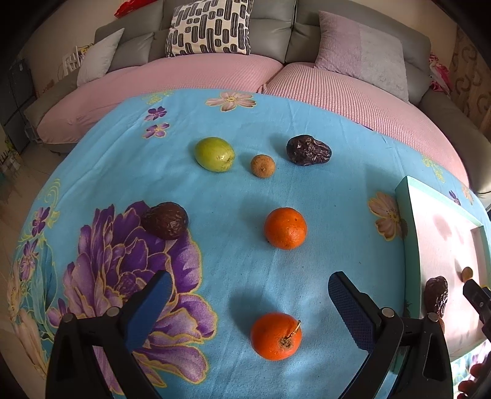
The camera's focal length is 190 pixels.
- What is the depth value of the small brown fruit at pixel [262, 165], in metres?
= 0.188
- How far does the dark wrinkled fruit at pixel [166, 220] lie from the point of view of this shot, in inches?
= 5.6
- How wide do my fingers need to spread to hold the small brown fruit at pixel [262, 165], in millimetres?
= 26
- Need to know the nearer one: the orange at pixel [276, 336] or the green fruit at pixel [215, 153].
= orange
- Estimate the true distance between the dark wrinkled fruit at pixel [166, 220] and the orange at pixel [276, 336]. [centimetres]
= 11.8
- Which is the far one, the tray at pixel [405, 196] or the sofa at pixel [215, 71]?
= sofa
